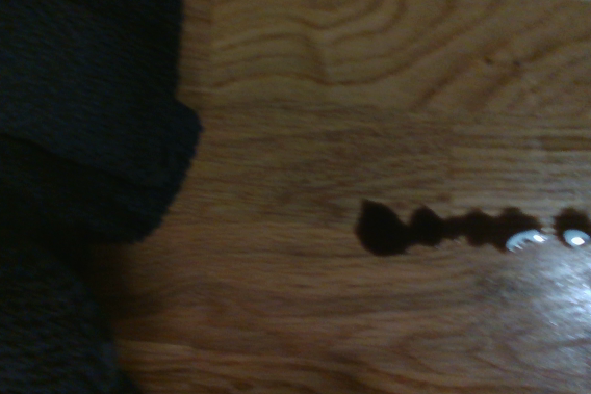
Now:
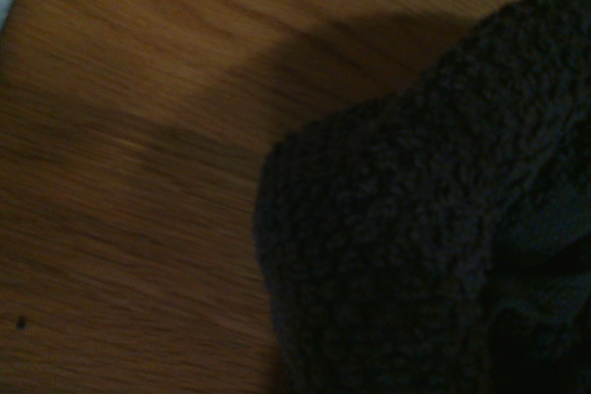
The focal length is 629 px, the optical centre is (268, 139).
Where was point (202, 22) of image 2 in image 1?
out of view
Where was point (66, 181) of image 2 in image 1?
out of view
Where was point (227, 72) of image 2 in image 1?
out of view
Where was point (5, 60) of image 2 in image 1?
out of view
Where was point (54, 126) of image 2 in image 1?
out of view
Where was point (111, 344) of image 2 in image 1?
out of view
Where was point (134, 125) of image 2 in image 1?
out of view
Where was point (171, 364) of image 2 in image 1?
out of view
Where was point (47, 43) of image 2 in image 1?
out of view
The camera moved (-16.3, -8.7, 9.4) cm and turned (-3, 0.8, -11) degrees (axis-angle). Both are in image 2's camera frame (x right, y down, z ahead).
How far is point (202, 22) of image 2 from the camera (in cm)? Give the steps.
Match in image 1: out of view, so can't triangulate
Estimated depth ≈ 16.8 cm
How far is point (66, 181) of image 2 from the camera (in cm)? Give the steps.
Match in image 1: out of view, so can't triangulate
Estimated depth ≈ 16.3 cm
